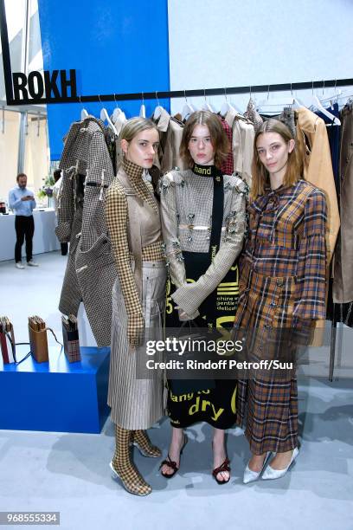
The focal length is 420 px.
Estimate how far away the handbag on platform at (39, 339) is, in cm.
278.1
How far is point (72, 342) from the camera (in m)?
2.777
